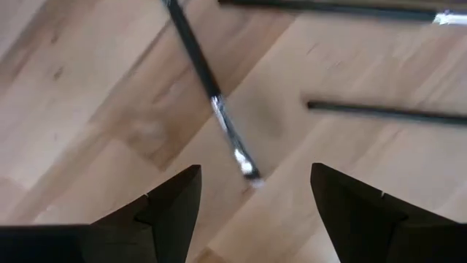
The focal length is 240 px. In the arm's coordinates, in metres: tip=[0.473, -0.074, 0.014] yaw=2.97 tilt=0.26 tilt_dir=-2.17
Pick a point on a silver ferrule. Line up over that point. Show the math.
Silver ferrule: at (245, 161)
Spot straight below the gripper: (255, 162)
Offset right in the picture ≈ -0.005 m
Offset up in the picture ≈ 0.000 m
Picture right, in the arm's axes = (cos(yaw), sin(yaw)) = (cos(2.97), sin(2.97)) = (-0.985, 0.171)
Picture up, in the arm's axes = (-sin(yaw), cos(yaw)) = (-0.171, -0.985)
Move = offset right * picture right + offset up * picture up = -0.005 * (-0.985, 0.171) + 0.000 * (-0.171, -0.985) = (0.005, -0.001) m
New position = tip + move = (0.473, -0.074) + (0.005, -0.001) = (0.478, -0.075) m
Distance to move = sqrt(0.005^2 + (-0.001)^2) = 0.005 m
Lined up to begin with (within 0.02 m)? 0.005 < 0.02, so yes
